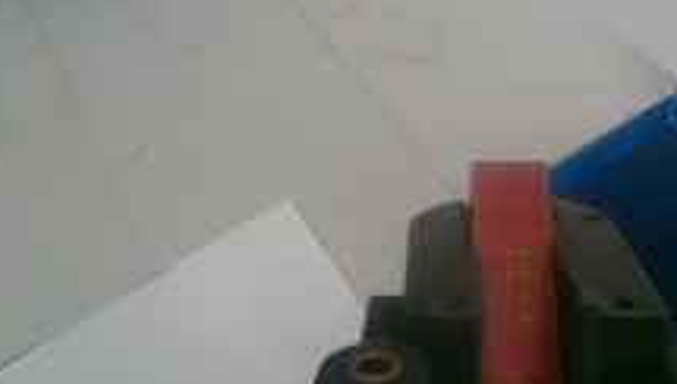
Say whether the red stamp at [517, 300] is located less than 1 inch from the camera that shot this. no
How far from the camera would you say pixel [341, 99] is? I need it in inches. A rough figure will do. That's 10 inches.
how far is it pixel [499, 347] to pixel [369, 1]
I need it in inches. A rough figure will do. Roughly 8 inches.
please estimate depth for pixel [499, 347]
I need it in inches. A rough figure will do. Close to 3 inches.
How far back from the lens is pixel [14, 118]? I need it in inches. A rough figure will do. Depth: 11 inches.
